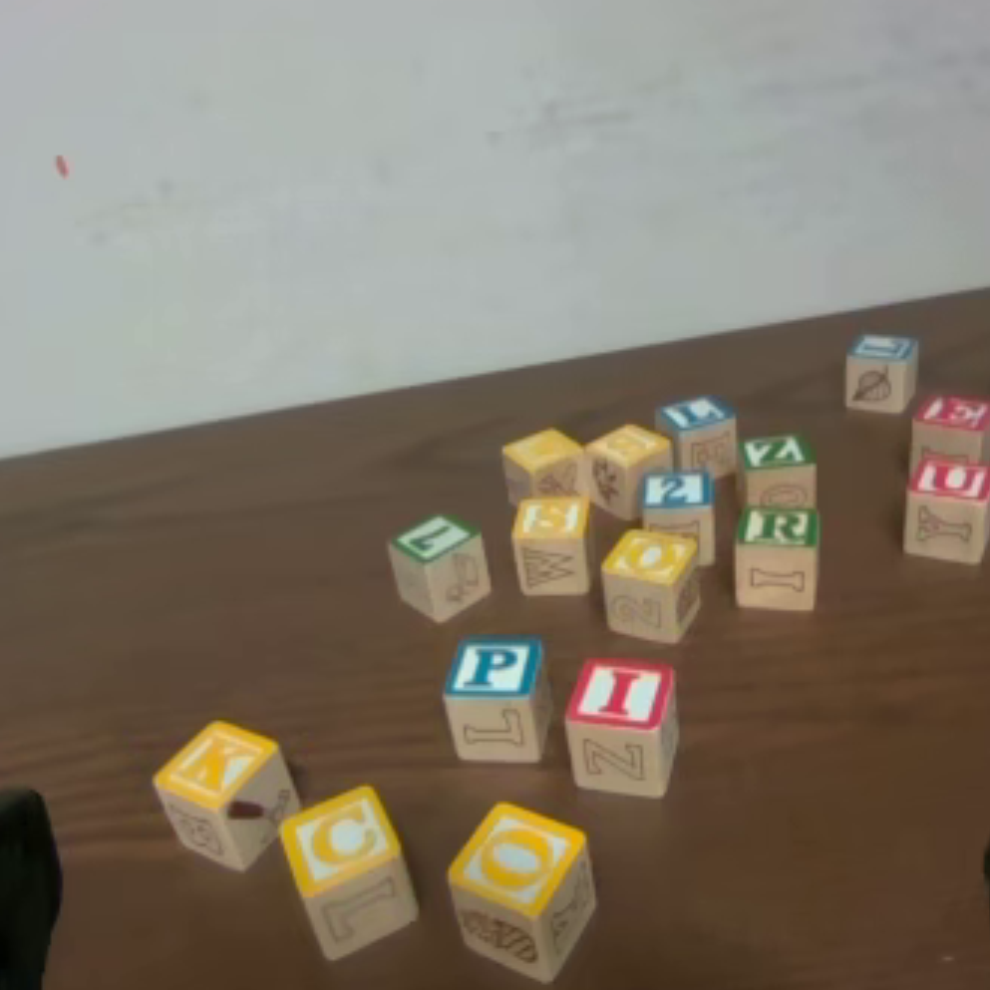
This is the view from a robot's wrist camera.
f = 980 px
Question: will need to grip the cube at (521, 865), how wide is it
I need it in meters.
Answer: 0.040

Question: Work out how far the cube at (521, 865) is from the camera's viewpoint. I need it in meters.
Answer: 0.262

